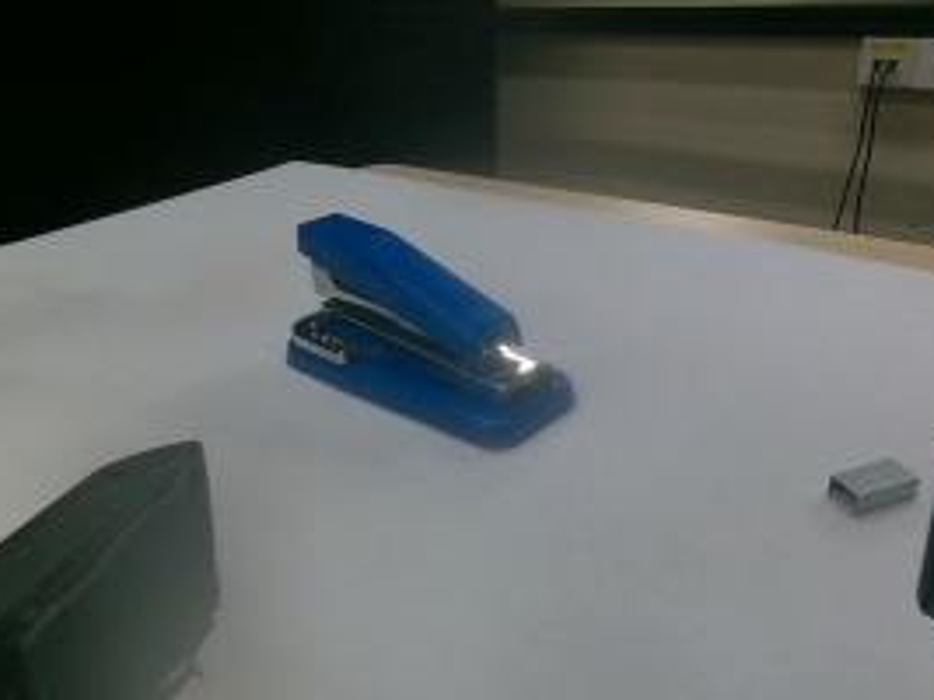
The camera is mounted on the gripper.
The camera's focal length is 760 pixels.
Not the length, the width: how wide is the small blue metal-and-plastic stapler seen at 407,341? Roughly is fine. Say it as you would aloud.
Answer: two inches
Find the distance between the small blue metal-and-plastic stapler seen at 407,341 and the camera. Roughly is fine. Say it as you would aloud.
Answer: twelve inches
